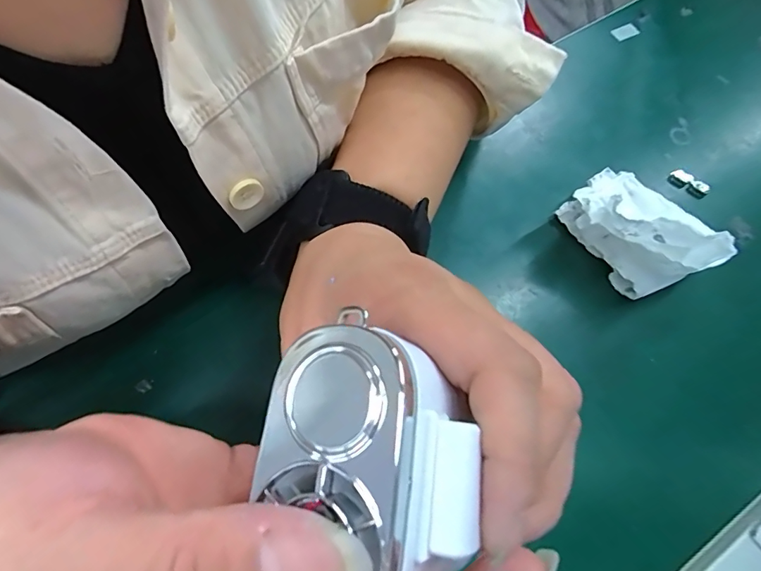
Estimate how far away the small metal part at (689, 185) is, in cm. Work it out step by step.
Opposite edges: (669, 173), (707, 194)
Physical size ≈ 2.9 cm
Apparent size = √((707 − 669)² + (194 − 173)²) = 43 px
Focal length ≈ 450 px
Distance from the camera = focal length × physical size / apparent size = 450 × 2.9 / 43 = 30.3 cm
